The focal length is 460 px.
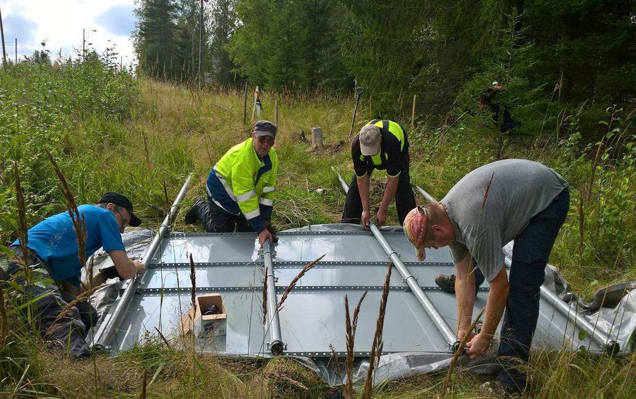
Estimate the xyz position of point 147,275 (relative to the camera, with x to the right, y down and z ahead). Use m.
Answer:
(-1.46, 0.65, 3.90)

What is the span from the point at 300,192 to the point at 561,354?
14.2ft

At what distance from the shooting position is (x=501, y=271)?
224 cm

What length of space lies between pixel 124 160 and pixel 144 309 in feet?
11.9

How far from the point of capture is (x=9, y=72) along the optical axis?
410 inches

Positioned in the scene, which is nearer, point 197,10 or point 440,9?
point 440,9

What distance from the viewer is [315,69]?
17156 mm

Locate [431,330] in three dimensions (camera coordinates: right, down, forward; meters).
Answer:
(0.78, 0.90, 3.14)

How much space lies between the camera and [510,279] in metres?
2.50

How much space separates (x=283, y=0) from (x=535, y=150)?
16106 millimetres

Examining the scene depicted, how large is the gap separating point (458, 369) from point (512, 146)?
5891 mm

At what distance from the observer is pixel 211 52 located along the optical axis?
31844 millimetres

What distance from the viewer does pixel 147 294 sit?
357 cm

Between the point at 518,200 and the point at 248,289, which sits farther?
the point at 248,289

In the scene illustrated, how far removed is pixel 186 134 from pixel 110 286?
5.39 meters

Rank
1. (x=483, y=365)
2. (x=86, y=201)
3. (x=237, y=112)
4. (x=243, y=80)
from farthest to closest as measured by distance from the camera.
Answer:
(x=243, y=80), (x=237, y=112), (x=86, y=201), (x=483, y=365)

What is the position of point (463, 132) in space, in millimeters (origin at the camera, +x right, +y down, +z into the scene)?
(2205, -1024, 6930)

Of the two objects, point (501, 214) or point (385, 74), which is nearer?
point (501, 214)

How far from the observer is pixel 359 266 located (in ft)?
13.6

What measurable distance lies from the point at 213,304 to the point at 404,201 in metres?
2.77

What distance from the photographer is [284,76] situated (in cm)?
1655

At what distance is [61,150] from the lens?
5.45m

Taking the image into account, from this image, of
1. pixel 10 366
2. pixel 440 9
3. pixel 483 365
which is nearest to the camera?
pixel 10 366
